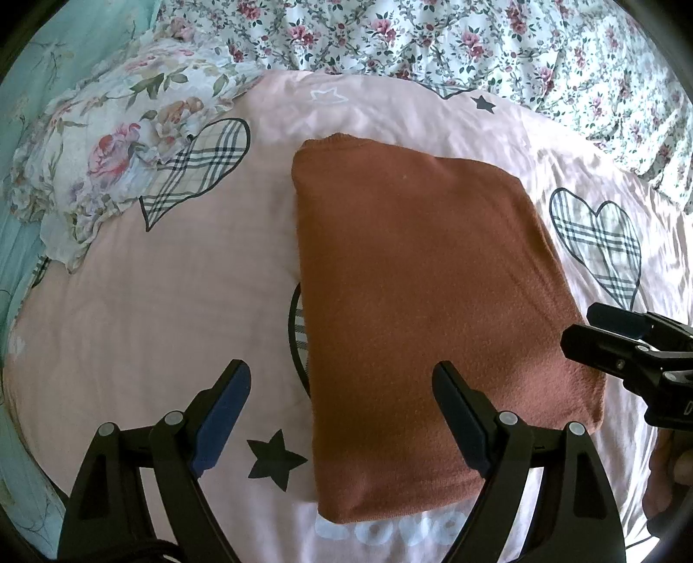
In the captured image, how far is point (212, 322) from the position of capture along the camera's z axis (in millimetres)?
206

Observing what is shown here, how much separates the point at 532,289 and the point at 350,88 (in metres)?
0.364

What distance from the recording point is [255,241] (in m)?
0.240

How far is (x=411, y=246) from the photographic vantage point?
189mm

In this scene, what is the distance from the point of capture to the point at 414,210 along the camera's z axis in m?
0.204

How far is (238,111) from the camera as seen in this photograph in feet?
0.976

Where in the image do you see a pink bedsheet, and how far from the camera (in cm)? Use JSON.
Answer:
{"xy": [173, 312], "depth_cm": 20.9}

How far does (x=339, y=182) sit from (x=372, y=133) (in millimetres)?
130

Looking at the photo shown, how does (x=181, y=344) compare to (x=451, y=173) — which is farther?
(x=451, y=173)

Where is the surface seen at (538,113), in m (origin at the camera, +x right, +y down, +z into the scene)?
(0.361, -0.327, 0.304)

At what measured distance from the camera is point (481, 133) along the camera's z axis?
28.4cm

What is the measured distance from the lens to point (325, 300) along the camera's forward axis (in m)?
0.170

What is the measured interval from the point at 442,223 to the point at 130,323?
0.304 metres

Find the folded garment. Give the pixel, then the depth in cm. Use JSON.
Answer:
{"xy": [425, 303], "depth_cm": 17.0}

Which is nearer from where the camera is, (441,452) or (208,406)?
(208,406)

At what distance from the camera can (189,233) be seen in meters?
0.247

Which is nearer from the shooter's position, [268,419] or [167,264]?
[268,419]

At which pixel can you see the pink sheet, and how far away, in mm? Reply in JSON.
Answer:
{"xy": [151, 303], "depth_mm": 212}

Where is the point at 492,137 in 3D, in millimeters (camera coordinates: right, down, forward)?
(211, -215, 283)

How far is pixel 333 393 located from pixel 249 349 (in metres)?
0.085
